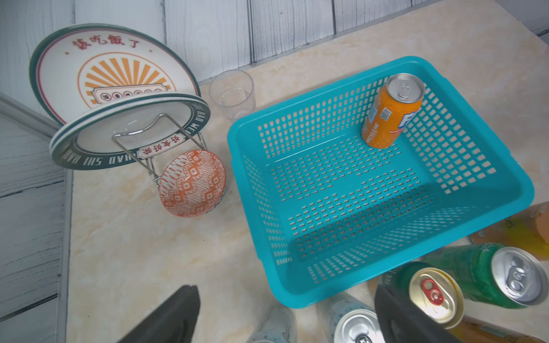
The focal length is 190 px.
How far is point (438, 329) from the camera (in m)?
0.06
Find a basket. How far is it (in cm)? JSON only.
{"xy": [349, 207], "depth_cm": 34.4}
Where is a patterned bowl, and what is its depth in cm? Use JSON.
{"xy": [193, 180], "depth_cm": 37.2}
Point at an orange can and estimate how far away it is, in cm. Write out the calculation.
Location: (399, 98)
Edge pixels: (374, 98), (409, 121)
Span in the image = sqrt((409 - 374)^2 + (121 - 98)^2) = 42 px
Actual span ≈ 6.2 cm
Distance from the camera = focal length * actual span / span in the image = 190 * 6.2 / 42 = 28.0 cm
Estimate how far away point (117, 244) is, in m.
0.35
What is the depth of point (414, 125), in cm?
34.9
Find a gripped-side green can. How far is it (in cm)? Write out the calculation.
Location: (500, 276)
Edge pixels: (479, 301), (491, 243)
Span in the image = sqrt((491 - 479)^2 + (301 - 243)^2) = 59 px
Actual span ≈ 6.5 cm
Distance from the camera = focal length * actual span / span in the image = 190 * 6.5 / 59 = 20.9 cm
